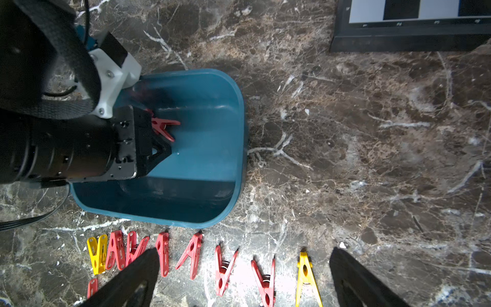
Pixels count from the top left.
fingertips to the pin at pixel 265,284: Right: 2.7 centimetres, then down: 14.0 centimetres, then forward: 6.4 centimetres.
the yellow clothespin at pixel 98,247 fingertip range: 31.1 centimetres.
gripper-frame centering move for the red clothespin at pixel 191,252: Left: 7.1 centimetres, then down: 12.5 centimetres.
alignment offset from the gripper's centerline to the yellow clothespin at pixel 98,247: Left: 23.7 centimetres, then down: 15.8 centimetres.
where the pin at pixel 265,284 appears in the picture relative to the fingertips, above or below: Below.
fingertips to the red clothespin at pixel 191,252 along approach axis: 9.4 centimetres.
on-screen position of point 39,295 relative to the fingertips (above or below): Below.
